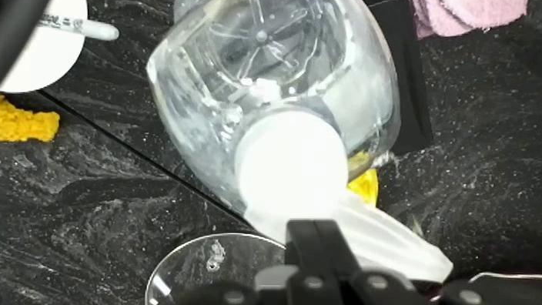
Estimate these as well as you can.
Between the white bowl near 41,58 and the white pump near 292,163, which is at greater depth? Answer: the white bowl
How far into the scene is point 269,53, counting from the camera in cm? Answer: about 25 cm
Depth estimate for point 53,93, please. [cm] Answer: about 46 cm
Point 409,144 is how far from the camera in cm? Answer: about 47 cm
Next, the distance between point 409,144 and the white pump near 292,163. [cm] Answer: about 29 cm
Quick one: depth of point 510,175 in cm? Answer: about 53 cm
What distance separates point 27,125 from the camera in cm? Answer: about 44 cm
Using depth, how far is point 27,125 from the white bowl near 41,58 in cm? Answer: about 7 cm
